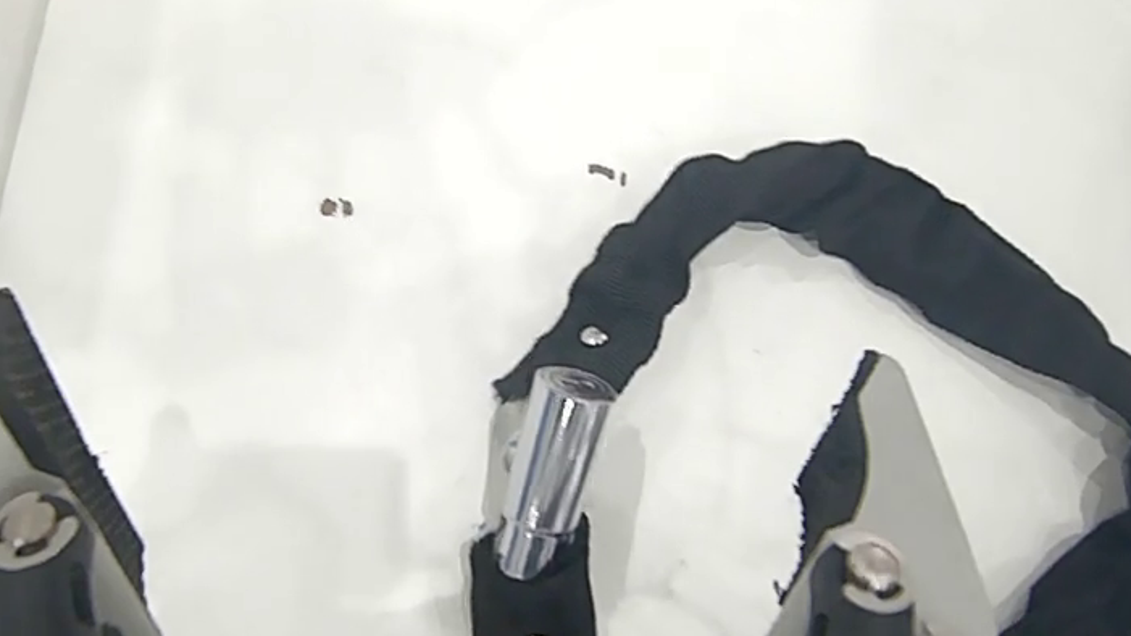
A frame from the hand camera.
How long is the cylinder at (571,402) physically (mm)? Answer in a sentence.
Taking its longest dimension, the cylinder at (571,402) measures about 50 mm.
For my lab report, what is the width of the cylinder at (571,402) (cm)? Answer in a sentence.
The span of the cylinder at (571,402) from edge to edge is 1.7 cm.
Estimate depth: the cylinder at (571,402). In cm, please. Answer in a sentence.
Measured from the camera, the cylinder at (571,402) is 17.0 cm away.
